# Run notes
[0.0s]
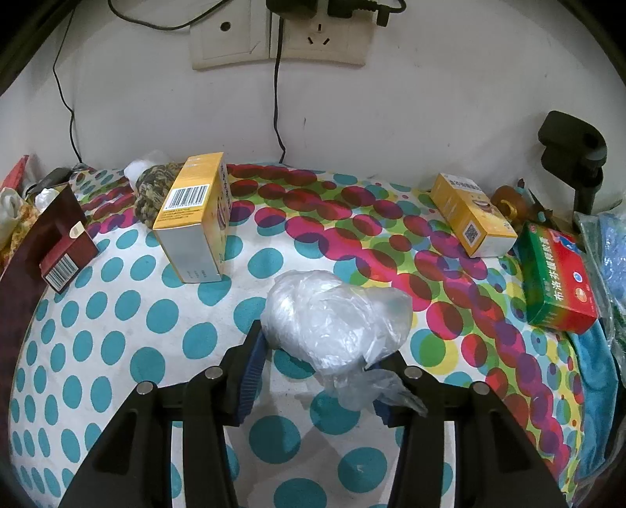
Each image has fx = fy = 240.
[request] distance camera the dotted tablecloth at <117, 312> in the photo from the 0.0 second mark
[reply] Roughly 123 mm.
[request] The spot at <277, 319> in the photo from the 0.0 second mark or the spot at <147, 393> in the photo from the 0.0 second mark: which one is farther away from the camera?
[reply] The spot at <277, 319> in the photo from the 0.0 second mark is farther.
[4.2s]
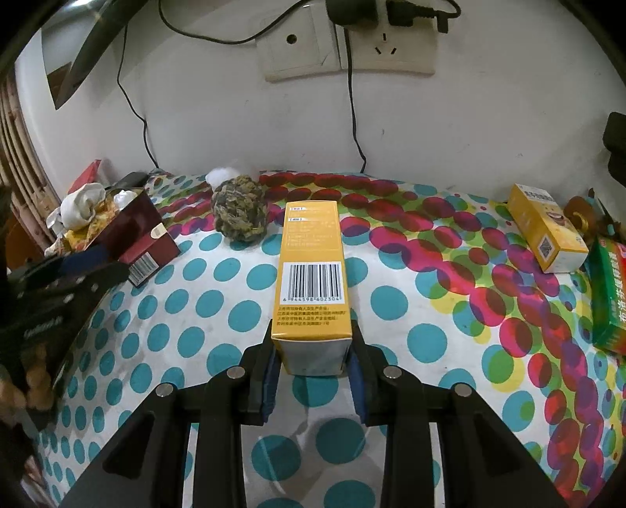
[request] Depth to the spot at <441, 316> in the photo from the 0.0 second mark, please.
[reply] About 137 mm from the camera.
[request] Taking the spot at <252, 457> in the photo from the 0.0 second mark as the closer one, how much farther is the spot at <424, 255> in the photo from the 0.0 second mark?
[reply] The gap is 88 mm.
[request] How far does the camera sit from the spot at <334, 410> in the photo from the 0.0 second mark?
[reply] I'd estimate 101 mm.
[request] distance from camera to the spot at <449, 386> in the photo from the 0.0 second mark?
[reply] Somewhere near 70 mm.
